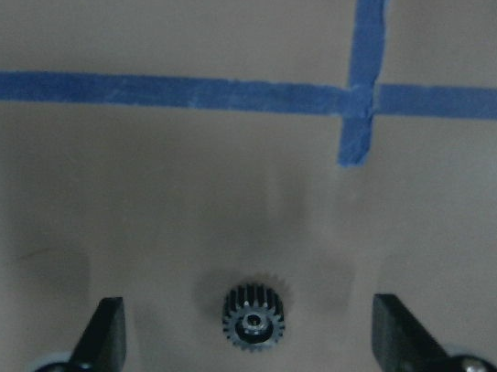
Seen from the camera, the small black toothed gear lies at a depth of 0.152 meters.
Measured across, the small black toothed gear comes to 0.022 meters.
